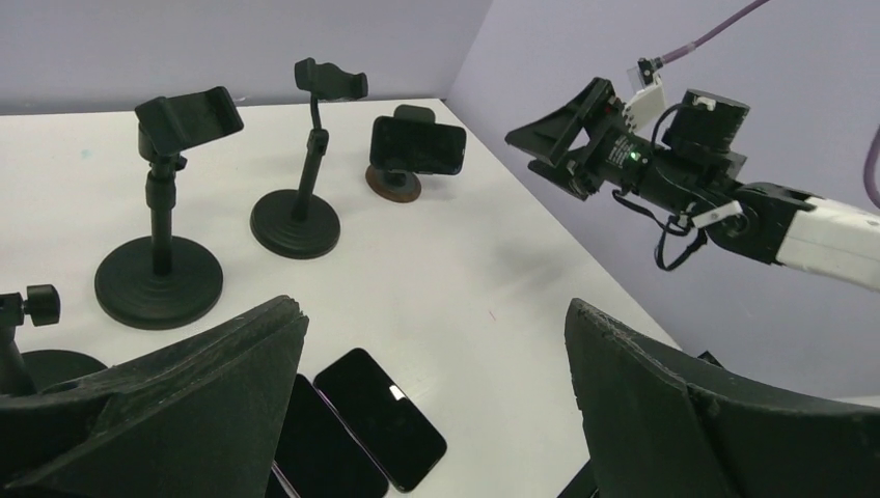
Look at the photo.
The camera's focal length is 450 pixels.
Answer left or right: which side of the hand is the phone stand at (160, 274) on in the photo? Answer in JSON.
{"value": "left"}

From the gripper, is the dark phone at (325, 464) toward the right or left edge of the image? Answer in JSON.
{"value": "left"}

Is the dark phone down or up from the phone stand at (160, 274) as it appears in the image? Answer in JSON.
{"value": "down"}

